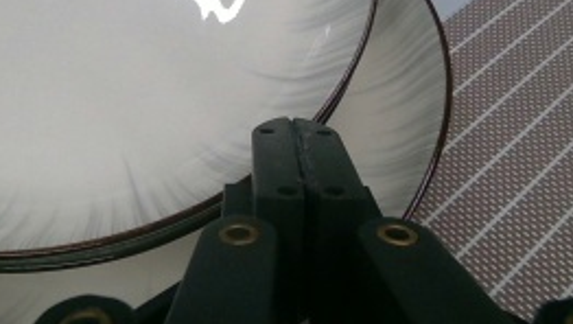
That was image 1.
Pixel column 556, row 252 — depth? approximately 14.1 centimeters
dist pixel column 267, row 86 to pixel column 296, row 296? approximately 9.6 centimeters
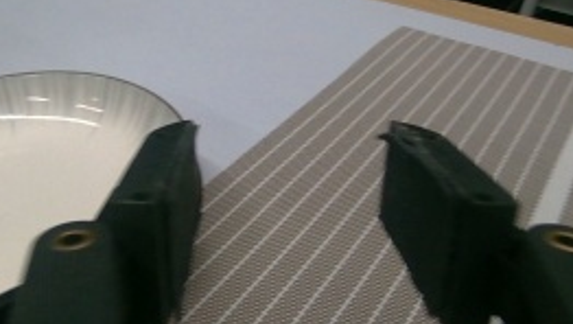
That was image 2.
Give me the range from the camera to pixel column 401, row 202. approximately 9.3 centimeters
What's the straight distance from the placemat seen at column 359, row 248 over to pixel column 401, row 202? approximately 14.6 centimeters
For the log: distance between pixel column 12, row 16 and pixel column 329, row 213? approximately 36.8 centimeters
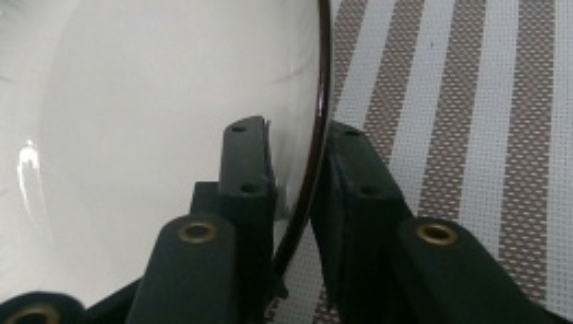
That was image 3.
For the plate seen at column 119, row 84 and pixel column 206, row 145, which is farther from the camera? the plate seen at column 119, row 84
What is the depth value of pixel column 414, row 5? approximately 19.0 centimeters
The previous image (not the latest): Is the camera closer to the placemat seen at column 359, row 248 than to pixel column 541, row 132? yes
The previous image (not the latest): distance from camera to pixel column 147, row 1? approximately 45.9 centimeters
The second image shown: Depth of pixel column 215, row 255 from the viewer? approximately 23.0 centimeters
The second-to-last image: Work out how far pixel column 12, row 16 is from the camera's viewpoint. approximately 42.5 centimeters
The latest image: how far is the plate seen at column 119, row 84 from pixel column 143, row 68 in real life approximately 1.2 centimeters
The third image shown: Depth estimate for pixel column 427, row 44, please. approximately 17.8 centimeters
